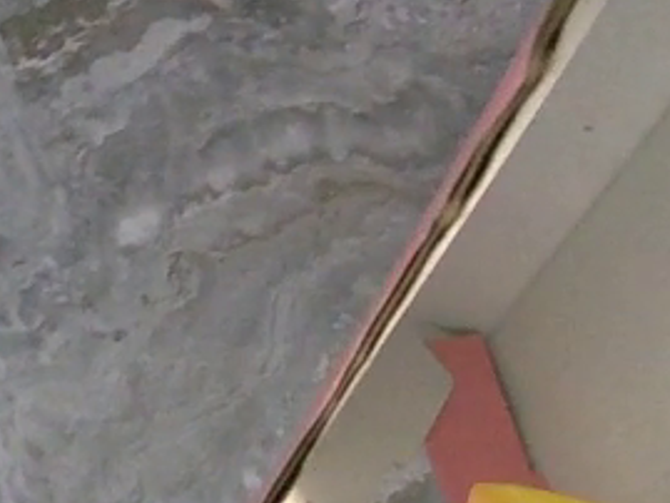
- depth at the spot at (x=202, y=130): 12.8 inches
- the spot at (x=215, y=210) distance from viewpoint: 13.3 inches
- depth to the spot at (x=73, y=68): 13.7 inches
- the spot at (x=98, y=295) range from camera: 16.1 inches
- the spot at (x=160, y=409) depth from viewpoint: 16.4 inches
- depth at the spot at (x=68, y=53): 13.7 inches
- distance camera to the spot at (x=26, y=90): 14.7 inches
